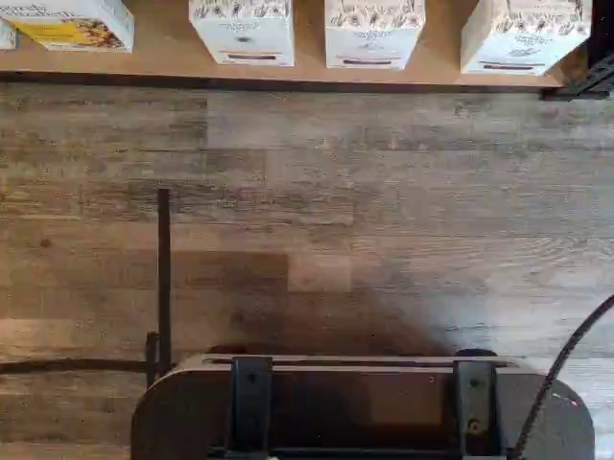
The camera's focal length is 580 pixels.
- measured depth of the point at column 191, row 154: 96.9 centimetres
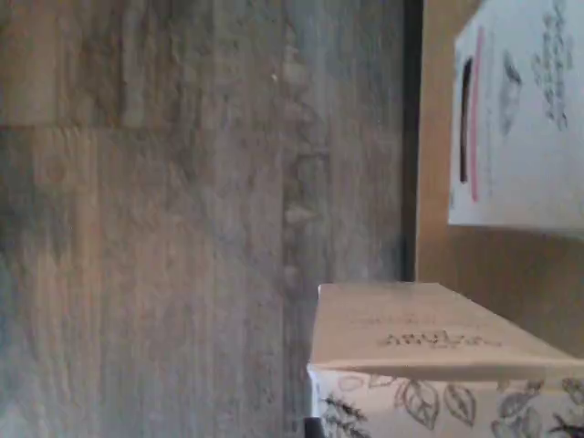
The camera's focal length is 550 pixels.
- measured depth of the point at column 36, row 286: 43.6 centimetres
